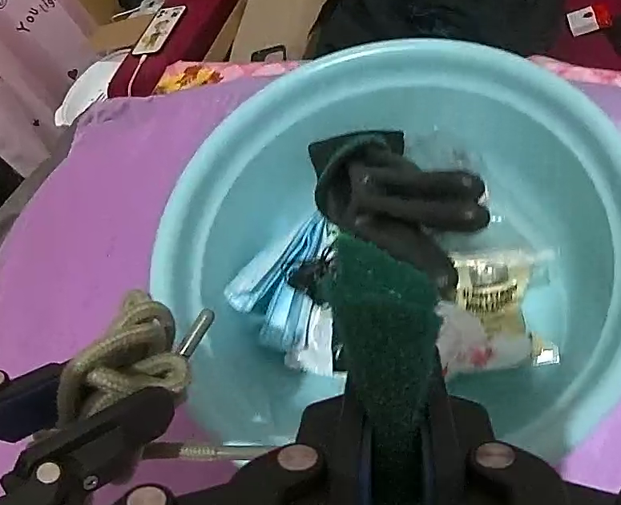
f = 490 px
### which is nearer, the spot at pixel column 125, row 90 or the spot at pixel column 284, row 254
spot at pixel column 284, row 254

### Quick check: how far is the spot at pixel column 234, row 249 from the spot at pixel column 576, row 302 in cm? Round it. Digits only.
21

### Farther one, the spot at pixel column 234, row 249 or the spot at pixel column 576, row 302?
spot at pixel column 234, row 249

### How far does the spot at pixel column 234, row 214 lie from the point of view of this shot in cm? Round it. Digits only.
31

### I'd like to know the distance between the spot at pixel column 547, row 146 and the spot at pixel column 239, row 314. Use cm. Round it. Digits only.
21

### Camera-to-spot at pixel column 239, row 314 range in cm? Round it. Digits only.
30

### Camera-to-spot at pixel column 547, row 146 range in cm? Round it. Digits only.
26

